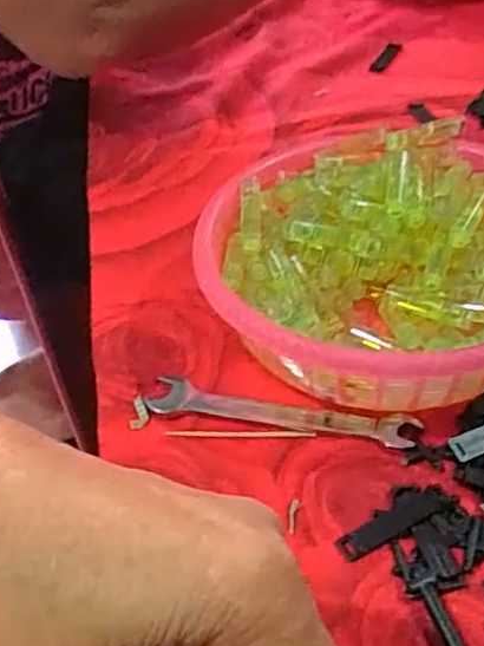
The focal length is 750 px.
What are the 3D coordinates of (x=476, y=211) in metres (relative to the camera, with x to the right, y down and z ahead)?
(0.111, -0.052, 0.369)

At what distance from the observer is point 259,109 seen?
1.765 feet

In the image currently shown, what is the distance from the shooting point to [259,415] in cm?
32.6

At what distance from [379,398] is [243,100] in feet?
1.00

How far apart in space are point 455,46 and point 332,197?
31.0 centimetres

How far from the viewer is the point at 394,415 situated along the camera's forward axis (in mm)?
317

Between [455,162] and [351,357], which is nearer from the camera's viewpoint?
[351,357]

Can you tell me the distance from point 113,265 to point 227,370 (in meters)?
0.10

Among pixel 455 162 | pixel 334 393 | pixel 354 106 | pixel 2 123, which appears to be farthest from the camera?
pixel 2 123

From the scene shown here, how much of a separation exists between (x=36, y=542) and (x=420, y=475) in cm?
19.1

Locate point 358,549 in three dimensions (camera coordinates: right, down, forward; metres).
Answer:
(0.043, 0.085, 0.275)

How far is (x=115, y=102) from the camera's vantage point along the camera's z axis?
21.58 inches

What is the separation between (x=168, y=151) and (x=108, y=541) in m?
0.37

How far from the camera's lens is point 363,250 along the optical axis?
0.35 m

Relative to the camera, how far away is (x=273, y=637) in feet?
0.49

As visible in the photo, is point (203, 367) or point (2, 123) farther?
point (2, 123)

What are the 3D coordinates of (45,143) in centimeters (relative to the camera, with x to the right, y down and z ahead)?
(-16.3, -14.8, 63.3)

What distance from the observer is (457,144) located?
39.0cm

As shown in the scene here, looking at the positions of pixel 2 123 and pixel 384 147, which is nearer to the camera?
pixel 384 147

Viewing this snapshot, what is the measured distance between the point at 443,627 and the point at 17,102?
0.57 meters

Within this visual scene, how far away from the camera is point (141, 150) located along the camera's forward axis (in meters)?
0.49

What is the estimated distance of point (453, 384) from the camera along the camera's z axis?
0.31 m

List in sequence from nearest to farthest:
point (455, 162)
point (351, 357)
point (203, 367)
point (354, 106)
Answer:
1. point (351, 357)
2. point (203, 367)
3. point (455, 162)
4. point (354, 106)
